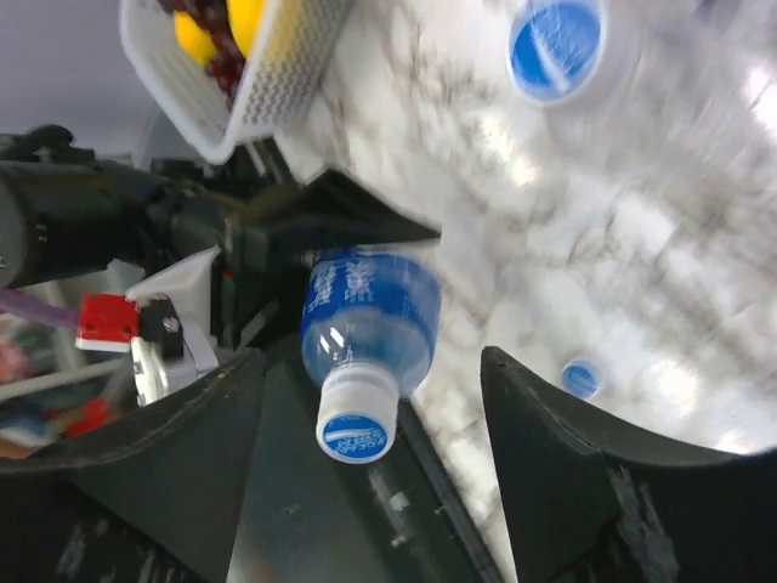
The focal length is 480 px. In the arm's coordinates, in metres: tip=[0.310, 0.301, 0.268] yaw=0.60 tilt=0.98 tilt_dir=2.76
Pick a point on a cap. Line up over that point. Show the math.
Cap: at (359, 391)
Where the gripper would land: (603, 290)
Gap right in the picture ~ -0.015 m
Gap up in the picture ~ -0.017 m
Picture right, in the arm's axes = (cos(yaw), sin(yaw)) = (cos(0.60), sin(0.60)) = (0.825, 0.565)
Picture up, in the arm's axes = (-sin(yaw), cos(yaw)) = (-0.565, 0.825)
Move = gap right * picture right + gap up * picture up = -0.015 * (0.825, 0.565) + (-0.017) * (-0.565, 0.825) = (-0.003, -0.022) m
New position = tip + move = (0.310, 0.301) + (-0.003, -0.022) = (0.307, 0.279) m
Length of the move = sqrt((-0.003)**2 + (-0.022)**2) = 0.022 m
Lined up already (within 0.02 m)? 0.022 >= 0.02, so no
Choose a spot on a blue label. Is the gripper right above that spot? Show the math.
Blue label: at (554, 49)
Where the gripper would land: (603, 290)
Gap right in the picture ~ 0.044 m (as if seen from straight overhead; perspective puts the point's pixel left of the landing spot)
Gap up in the picture ~ 0.090 m
Picture right, in the arm's axes = (cos(yaw), sin(yaw)) = (cos(0.60), sin(0.60)) = (0.825, 0.565)
Picture up, in the arm's axes = (-sin(yaw), cos(yaw)) = (-0.565, 0.825)
Move = gap right * picture right + gap up * picture up = 0.044 * (0.825, 0.565) + 0.090 * (-0.565, 0.825) = (-0.015, 0.099) m
New position = tip + move = (0.310, 0.301) + (-0.015, 0.099) = (0.295, 0.400) m
Length of the move = sqrt((-0.015)**2 + 0.099**2) = 0.100 m
Lined up (within 0.02 m)? 0.100 >= 0.02, so no
